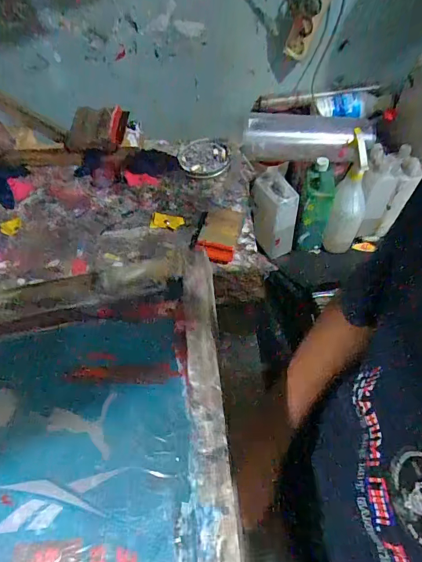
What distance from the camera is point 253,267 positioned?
24.24 inches

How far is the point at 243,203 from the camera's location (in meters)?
0.703

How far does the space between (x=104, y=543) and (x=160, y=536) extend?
0.168 ft

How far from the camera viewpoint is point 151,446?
37.8cm

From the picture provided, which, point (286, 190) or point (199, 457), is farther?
point (286, 190)

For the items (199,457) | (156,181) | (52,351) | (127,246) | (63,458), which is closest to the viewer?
(199,457)

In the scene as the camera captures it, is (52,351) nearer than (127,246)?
Yes

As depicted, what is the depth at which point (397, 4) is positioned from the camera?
100.5 centimetres

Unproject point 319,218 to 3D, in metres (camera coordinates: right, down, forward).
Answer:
(0.244, -0.140, 0.887)

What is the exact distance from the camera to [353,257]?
97.1 centimetres

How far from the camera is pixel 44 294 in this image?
46.7 centimetres

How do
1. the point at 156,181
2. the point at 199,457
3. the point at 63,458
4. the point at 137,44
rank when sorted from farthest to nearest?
the point at 137,44 → the point at 156,181 → the point at 63,458 → the point at 199,457

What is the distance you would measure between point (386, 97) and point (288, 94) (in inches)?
9.52

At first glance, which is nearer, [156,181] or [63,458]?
[63,458]

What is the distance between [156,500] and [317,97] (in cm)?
101.8

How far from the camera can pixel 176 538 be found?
33.6 centimetres

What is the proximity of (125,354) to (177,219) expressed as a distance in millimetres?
302

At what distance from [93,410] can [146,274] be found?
0.156 m

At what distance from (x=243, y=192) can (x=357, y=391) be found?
46.1cm

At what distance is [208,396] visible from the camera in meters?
0.359

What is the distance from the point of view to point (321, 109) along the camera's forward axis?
39.50 inches

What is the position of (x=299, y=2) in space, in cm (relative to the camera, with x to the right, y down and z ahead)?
(20.7, -64.6, 91.7)

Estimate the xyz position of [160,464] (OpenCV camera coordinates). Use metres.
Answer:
(-0.047, 0.171, 0.368)
